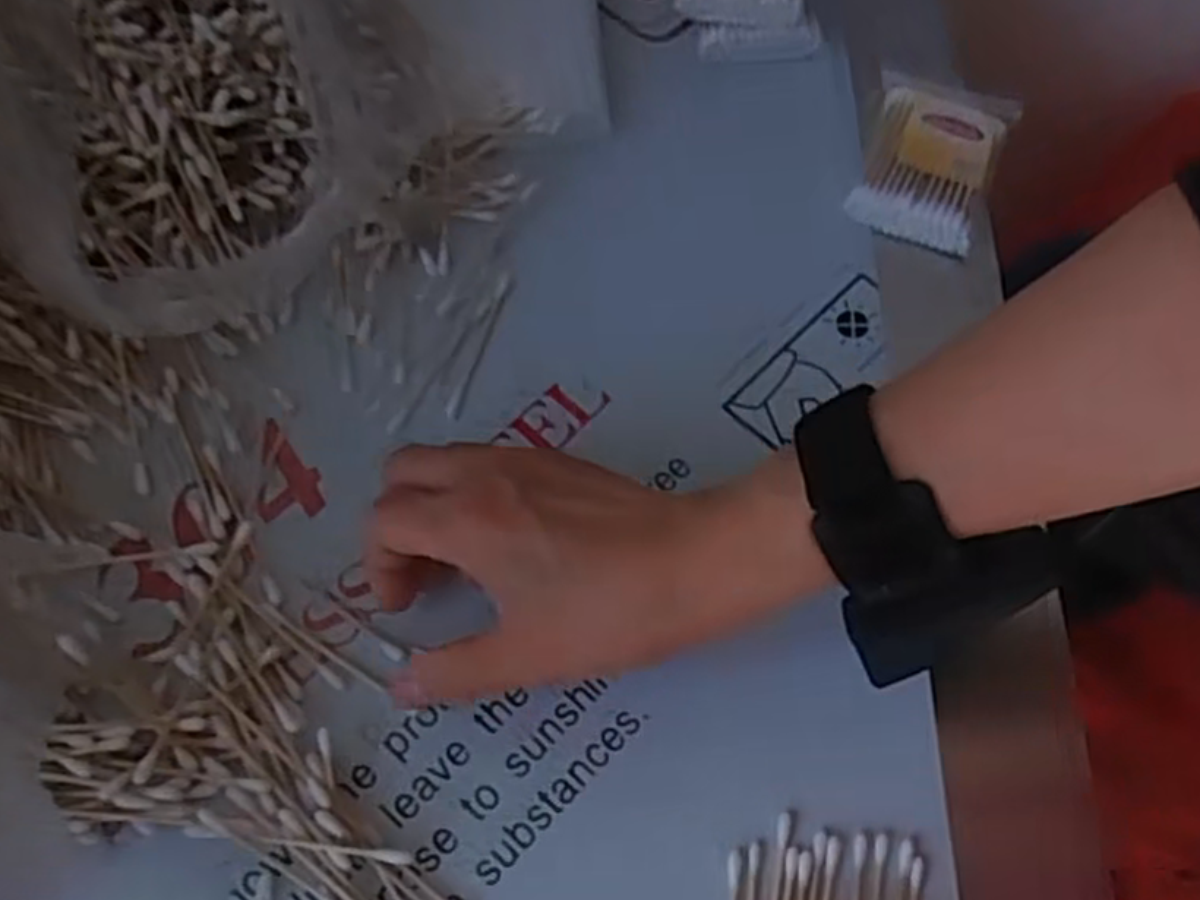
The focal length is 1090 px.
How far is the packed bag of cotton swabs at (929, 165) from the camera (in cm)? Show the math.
Edge pixels: (955, 87), (905, 243)
Actual size ≈ 7.4 cm
Size in pixels = √((955 − 905)² + (243 − 87)²) = 164 px
Depth = focal length × actual size ÷ size in pixels = 1090 × 7.4 ÷ 164 = 49.2 cm
